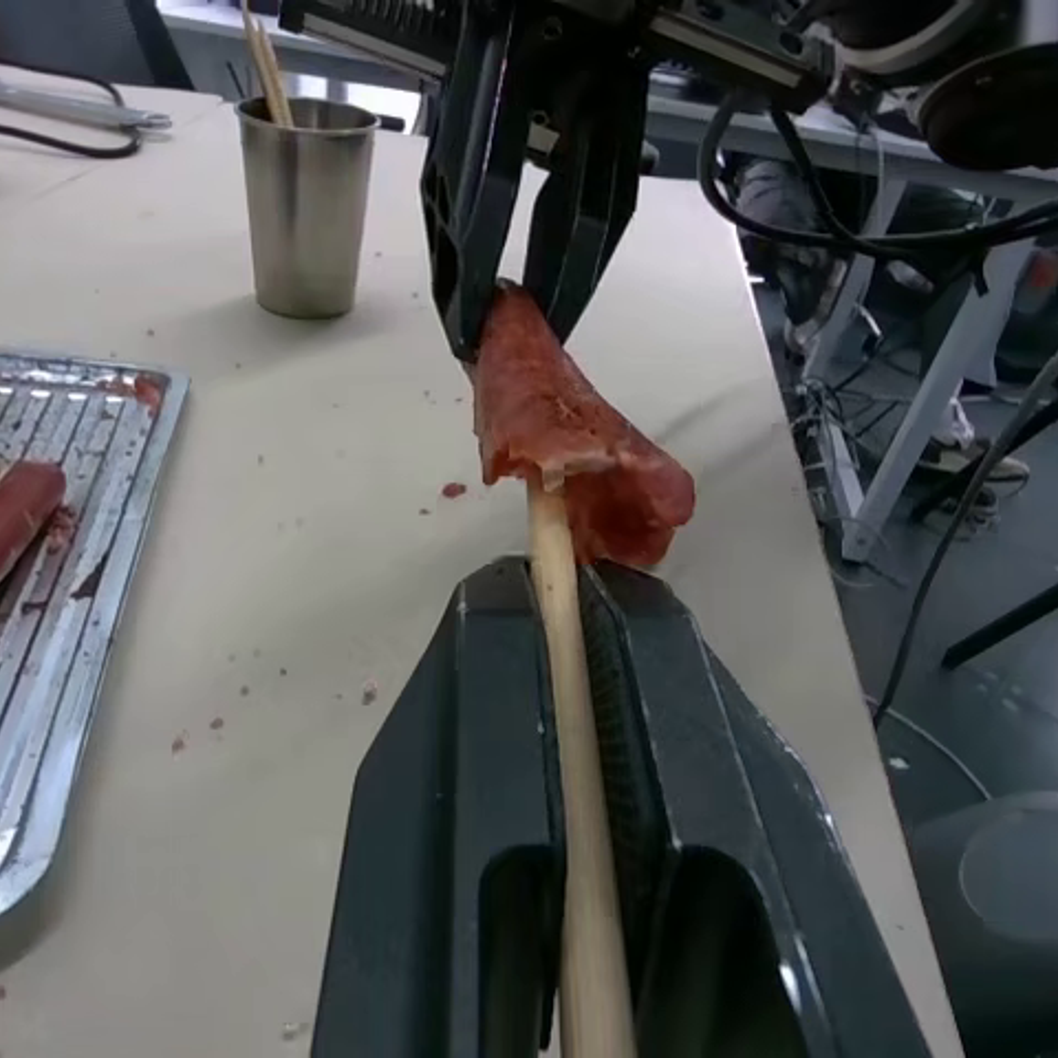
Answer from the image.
The physical length of the cup comes to roughly 10.1 cm.
The breadth of the cup is about 5.3 cm.
Measured from the camera, the cup is 38.1 cm away.
